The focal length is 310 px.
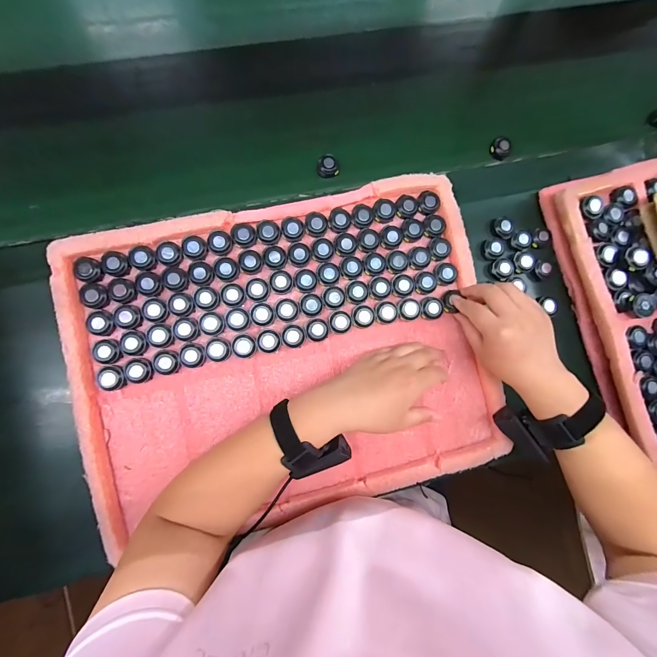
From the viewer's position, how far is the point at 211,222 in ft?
1.23

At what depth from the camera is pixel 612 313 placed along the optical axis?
1.309ft

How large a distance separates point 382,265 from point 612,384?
347 mm

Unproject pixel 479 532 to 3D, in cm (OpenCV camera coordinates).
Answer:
(27.1, 36.6, 55.7)

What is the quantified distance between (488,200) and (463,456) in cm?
36.3

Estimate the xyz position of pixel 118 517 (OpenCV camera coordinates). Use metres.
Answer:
(-0.242, 0.218, 0.357)

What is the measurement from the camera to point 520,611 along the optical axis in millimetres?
215

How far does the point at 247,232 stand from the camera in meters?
0.38

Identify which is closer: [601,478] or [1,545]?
[601,478]

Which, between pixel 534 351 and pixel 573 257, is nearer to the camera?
pixel 534 351

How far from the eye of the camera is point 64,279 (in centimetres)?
35.8

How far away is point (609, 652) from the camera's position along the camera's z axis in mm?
187

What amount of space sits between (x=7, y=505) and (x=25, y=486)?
0.91 inches

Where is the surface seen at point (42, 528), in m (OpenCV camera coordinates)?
(-0.368, 0.257, 0.398)

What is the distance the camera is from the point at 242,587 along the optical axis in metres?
0.26

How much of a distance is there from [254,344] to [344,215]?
20.1 cm

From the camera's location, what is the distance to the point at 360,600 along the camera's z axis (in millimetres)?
239

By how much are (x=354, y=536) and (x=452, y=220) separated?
0.38 meters

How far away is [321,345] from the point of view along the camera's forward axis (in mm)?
394

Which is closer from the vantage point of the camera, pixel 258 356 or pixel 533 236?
pixel 258 356

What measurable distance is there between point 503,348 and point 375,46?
0.77 metres
